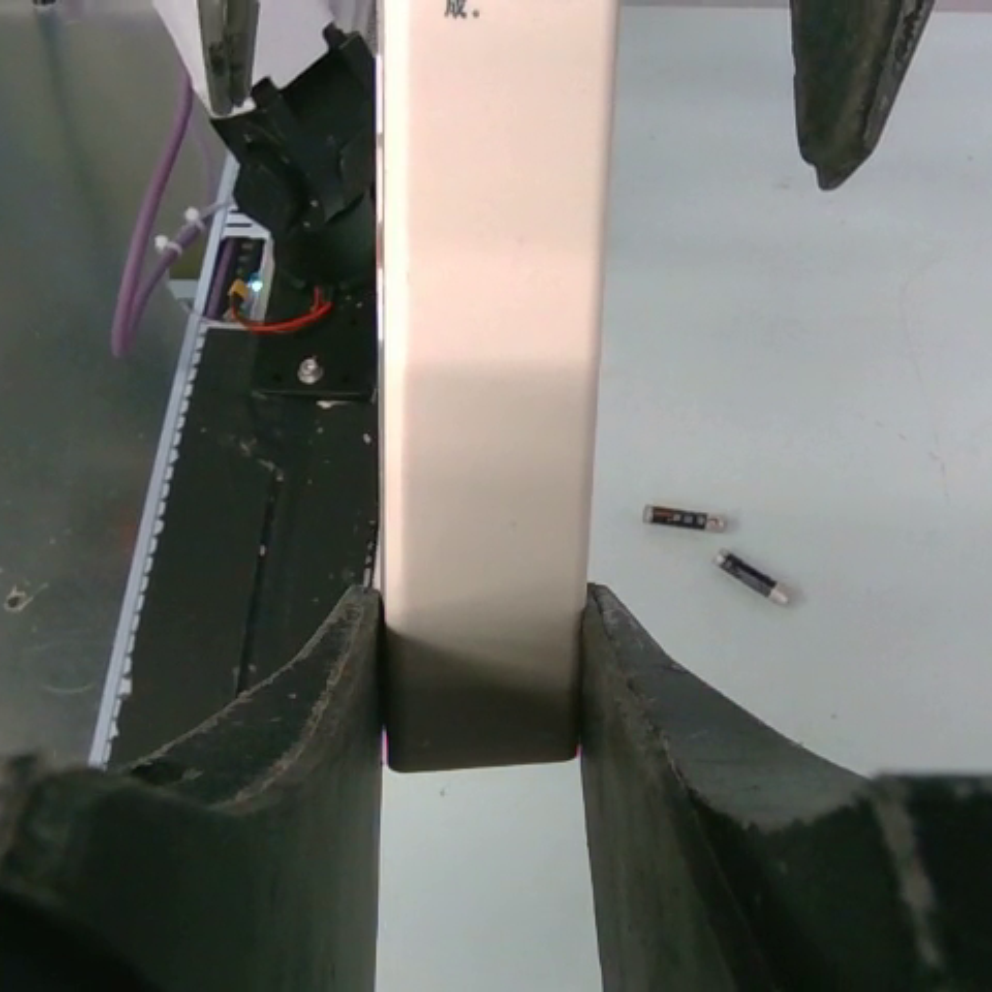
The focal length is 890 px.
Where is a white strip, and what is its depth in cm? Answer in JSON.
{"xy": [492, 63], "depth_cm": 10.5}
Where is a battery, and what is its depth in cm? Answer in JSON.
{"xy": [656, 515], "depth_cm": 48.1}
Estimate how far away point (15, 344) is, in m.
0.541
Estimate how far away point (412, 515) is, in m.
0.117
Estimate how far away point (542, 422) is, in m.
0.117
